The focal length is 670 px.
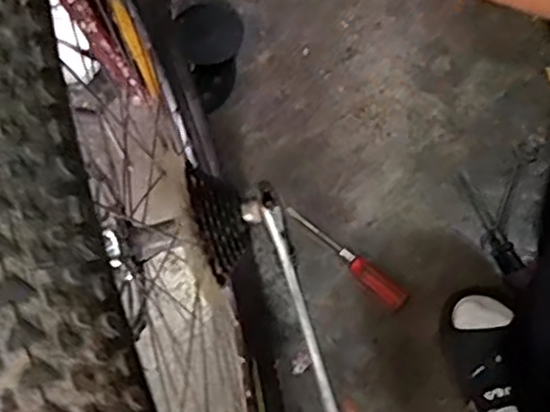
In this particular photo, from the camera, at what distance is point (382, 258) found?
2.886 feet

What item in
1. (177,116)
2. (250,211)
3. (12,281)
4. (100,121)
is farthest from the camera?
(100,121)

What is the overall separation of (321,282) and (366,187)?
145mm

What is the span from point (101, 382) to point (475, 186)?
747mm

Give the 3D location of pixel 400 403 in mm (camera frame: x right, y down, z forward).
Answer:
(157, 247, 835)

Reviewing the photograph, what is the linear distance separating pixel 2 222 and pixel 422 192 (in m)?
0.741

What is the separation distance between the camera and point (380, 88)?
94.7cm

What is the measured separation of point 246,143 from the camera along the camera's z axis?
944 millimetres

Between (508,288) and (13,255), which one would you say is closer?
(13,255)

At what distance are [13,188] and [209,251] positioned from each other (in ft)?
0.972

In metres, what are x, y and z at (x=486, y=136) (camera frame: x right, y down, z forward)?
(0.288, -0.095, 0.911)

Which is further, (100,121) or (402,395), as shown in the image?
(100,121)

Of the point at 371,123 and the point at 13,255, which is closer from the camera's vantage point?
the point at 13,255

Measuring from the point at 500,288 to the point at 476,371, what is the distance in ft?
0.427

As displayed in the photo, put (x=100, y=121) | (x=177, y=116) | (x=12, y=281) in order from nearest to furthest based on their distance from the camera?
(x=12, y=281) < (x=177, y=116) < (x=100, y=121)

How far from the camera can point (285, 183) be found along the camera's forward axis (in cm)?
91.4

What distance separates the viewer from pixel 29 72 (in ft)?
0.826

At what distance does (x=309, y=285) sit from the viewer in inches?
34.49

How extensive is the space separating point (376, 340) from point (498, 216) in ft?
0.746

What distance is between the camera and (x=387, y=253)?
880 millimetres

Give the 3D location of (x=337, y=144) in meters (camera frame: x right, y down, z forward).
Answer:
(0.086, -0.085, 0.932)

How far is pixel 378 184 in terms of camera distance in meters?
0.915

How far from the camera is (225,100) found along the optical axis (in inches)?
38.73
